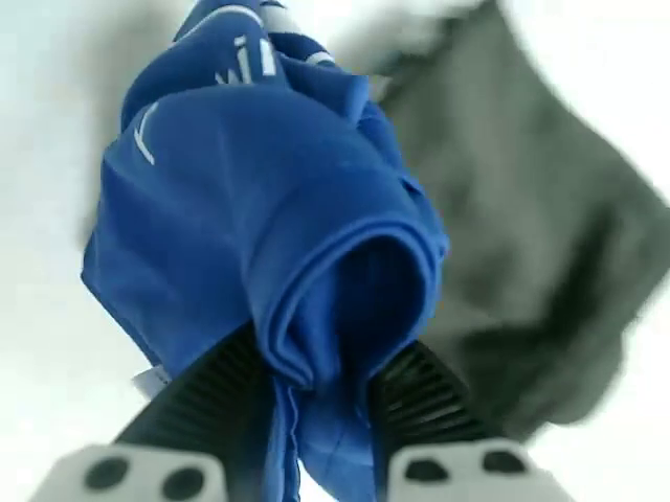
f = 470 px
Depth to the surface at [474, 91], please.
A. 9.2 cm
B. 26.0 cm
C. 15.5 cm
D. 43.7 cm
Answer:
B
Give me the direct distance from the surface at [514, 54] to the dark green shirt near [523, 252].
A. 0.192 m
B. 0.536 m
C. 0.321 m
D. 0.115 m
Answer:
D
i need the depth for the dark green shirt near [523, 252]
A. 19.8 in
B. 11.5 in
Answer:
B
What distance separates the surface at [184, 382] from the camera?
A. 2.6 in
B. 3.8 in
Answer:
B
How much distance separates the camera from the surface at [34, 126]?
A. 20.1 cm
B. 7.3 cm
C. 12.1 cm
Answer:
A
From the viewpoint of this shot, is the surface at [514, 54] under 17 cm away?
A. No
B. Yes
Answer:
A
